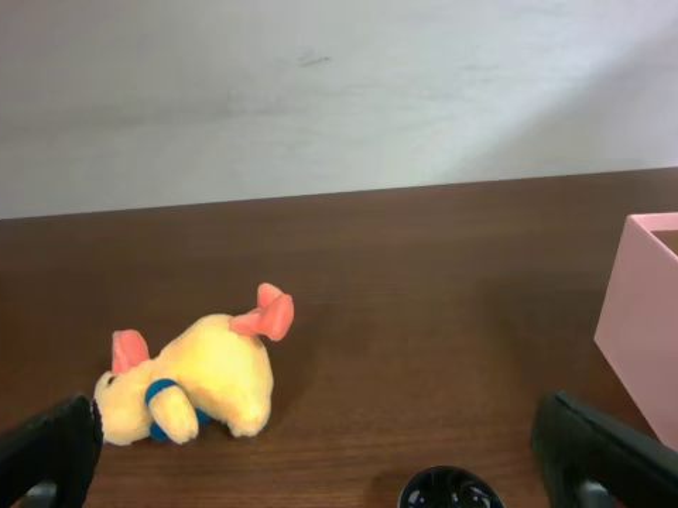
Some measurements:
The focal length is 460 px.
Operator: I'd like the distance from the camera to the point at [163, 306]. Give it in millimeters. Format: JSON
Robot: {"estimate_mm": 426}
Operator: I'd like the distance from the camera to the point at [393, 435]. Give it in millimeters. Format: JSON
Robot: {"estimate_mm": 286}
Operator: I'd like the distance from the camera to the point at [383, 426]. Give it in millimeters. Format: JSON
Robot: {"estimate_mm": 292}
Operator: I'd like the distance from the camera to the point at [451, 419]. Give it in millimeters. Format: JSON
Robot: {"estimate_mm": 294}
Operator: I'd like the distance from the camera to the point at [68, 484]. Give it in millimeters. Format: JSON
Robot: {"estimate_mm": 82}
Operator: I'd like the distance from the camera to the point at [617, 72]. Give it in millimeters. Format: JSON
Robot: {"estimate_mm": 549}
